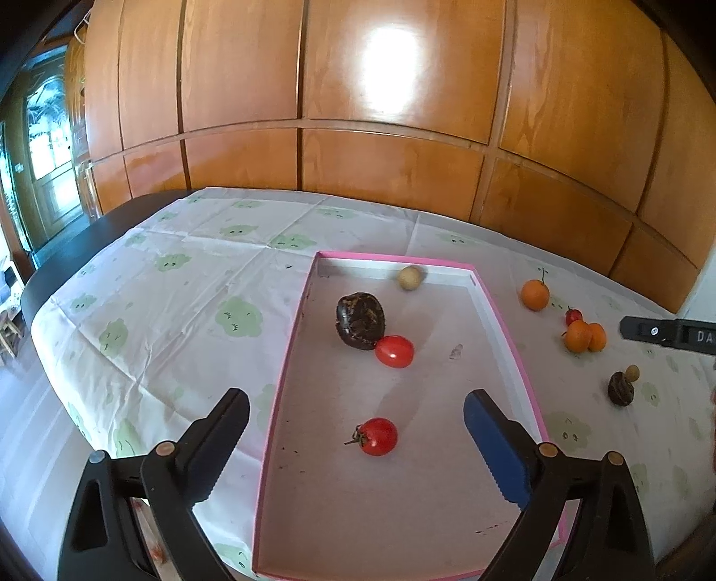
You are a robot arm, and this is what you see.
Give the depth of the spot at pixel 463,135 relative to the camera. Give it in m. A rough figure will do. 0.40 metres.
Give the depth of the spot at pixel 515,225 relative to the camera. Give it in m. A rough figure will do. 0.47 metres.
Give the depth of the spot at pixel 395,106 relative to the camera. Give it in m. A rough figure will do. 0.40 metres.
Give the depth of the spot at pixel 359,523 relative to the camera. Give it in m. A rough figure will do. 0.13 metres.
